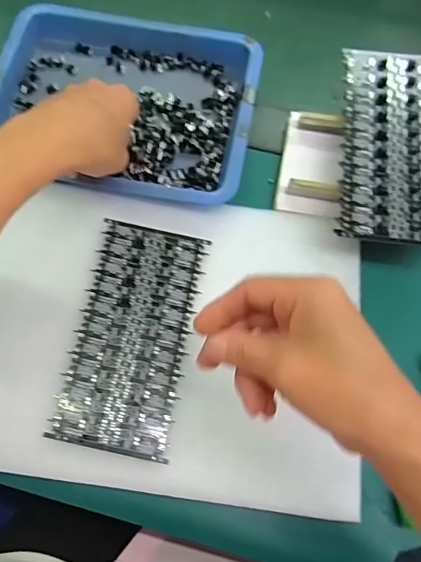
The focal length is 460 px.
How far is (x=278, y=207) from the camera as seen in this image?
37.9 centimetres

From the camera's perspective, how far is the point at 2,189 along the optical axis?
230 mm

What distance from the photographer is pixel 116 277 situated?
0.331m

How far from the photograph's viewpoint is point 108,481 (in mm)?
283

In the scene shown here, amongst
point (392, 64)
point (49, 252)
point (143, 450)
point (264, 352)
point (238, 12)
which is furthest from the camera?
point (238, 12)

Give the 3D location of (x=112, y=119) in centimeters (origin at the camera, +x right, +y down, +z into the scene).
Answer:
(-6.3, -10.0, 29.3)

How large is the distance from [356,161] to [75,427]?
277 millimetres

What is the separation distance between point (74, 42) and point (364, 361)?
394 millimetres

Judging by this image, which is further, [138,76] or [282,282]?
[138,76]

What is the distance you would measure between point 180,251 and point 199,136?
0.369 feet

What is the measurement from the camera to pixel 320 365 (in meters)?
0.195

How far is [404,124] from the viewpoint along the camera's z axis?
37.5cm

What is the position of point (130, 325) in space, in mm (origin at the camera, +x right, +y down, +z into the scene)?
(-57, 32, 319)

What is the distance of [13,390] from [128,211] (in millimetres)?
159

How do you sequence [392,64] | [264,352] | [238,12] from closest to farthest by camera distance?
[264,352] → [392,64] → [238,12]

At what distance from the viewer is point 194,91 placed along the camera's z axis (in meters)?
0.422

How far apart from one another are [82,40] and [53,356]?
0.980 feet

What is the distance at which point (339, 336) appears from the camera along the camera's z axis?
7.85 inches

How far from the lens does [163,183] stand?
37.3 cm

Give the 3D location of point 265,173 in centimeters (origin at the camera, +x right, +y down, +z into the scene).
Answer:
(4.4, -8.8, 39.9)

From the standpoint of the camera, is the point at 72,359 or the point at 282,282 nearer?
the point at 282,282

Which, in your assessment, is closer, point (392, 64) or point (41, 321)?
point (41, 321)

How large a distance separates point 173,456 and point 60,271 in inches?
6.01
